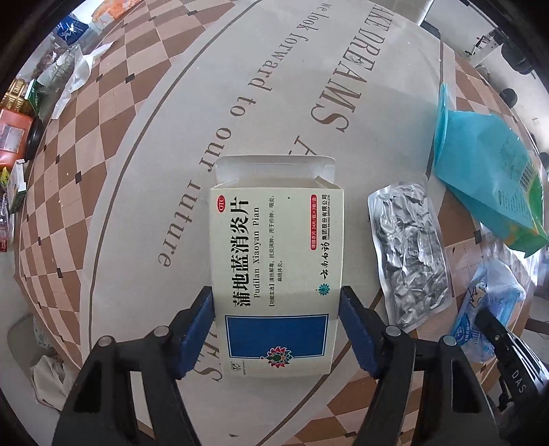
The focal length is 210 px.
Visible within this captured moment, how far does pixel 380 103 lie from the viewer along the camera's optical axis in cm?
14.3

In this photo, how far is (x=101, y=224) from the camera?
6.21 inches

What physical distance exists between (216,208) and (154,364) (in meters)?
0.07

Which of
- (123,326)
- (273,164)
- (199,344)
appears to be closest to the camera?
(199,344)

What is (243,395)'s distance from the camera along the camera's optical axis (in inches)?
5.70

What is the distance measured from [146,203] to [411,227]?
215 mm

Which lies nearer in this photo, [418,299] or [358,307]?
[358,307]

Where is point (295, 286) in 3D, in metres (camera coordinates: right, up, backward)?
(0.010, -0.028, -0.101)

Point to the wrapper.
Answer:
(487, 309)

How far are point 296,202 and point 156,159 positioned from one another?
0.443 feet

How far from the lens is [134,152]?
6.15 inches

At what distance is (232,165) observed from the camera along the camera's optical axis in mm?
130

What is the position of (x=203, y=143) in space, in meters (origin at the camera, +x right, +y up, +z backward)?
(-0.057, 0.070, -0.153)

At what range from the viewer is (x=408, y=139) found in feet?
0.47

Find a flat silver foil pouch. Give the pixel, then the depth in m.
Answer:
(410, 254), 0.135 m

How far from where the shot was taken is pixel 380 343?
2.42 inches

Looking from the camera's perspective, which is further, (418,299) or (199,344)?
(418,299)

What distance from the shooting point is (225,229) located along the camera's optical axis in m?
0.10
